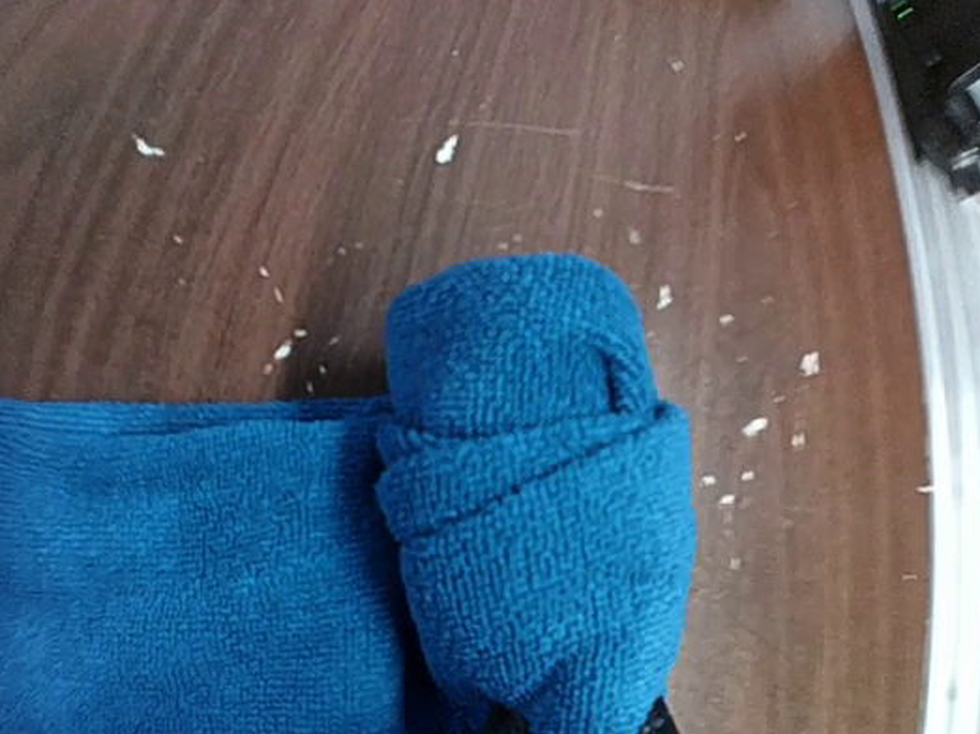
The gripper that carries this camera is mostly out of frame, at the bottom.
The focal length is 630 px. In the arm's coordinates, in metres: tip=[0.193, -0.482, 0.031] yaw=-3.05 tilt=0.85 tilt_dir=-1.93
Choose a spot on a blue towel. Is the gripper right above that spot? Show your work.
Blue towel: pixel (237, 613)
Going straight down, the gripper lands at: (519, 697)
Gap right in the picture ≈ -0.053 m
Gap up in the picture ≈ 0.015 m
Picture right, in the arm's axes = (cos(yaw), sin(yaw)) = (cos(-3.05), sin(-3.05)) = (-0.996, -0.091)
Picture up, in the arm's axes = (-sin(yaw), cos(yaw)) = (0.091, -0.996)
Move = gap right × picture right + gap up × picture up = -0.053 × (-0.996, -0.091) + 0.015 × (0.091, -0.996) = (0.054, -0.010) m
New position = tip + move = (0.193, -0.482) + (0.054, -0.010) = (0.247, -0.492) m
Length of the move = √(0.054² + (-0.010)²) = 0.055 m
Lined up (within 0.02 m)? 0.055 ≥ 0.02, so no
